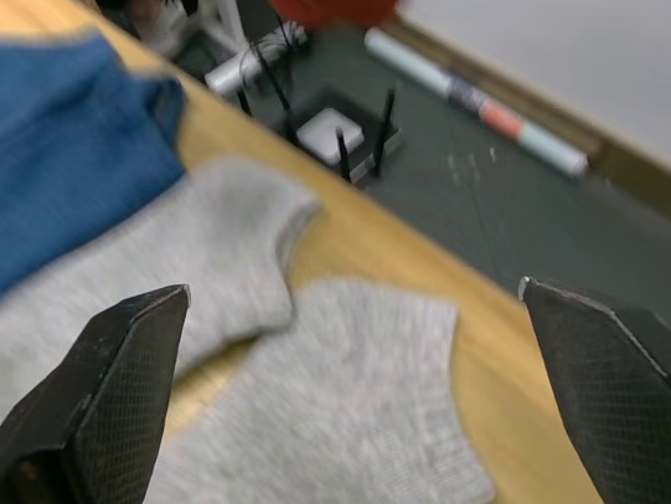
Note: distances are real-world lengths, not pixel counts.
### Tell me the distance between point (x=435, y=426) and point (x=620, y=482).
0.110 m

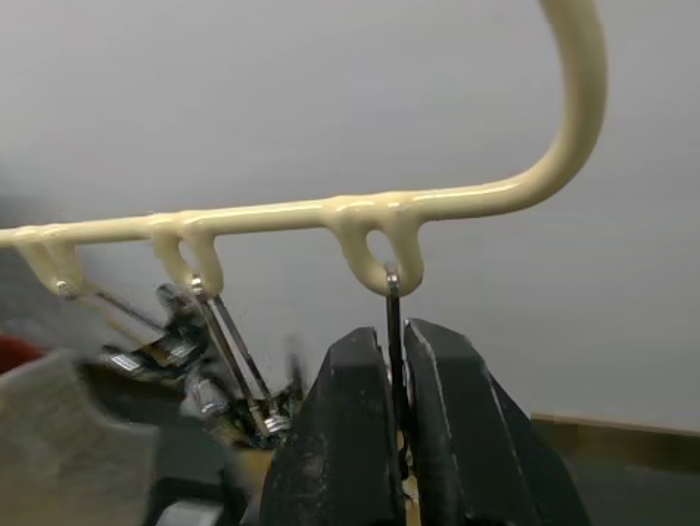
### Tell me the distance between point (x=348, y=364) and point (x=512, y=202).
0.038 m

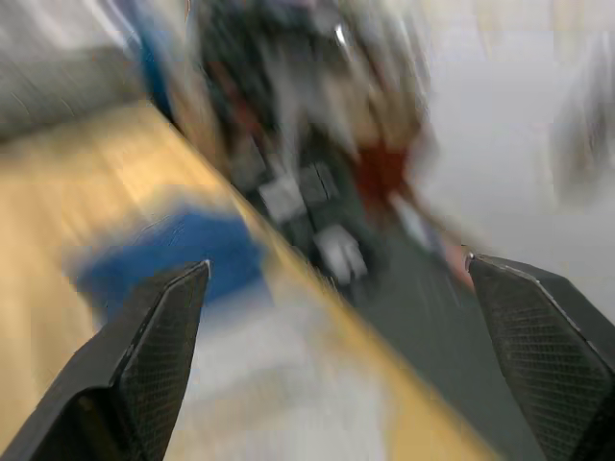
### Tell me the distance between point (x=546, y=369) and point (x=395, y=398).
0.241 m

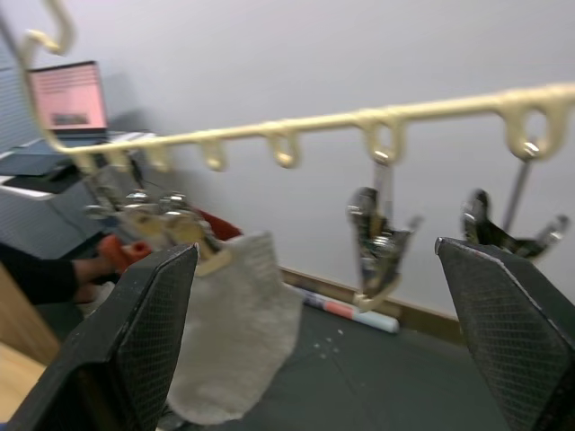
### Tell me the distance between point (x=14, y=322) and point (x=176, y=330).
0.499 m

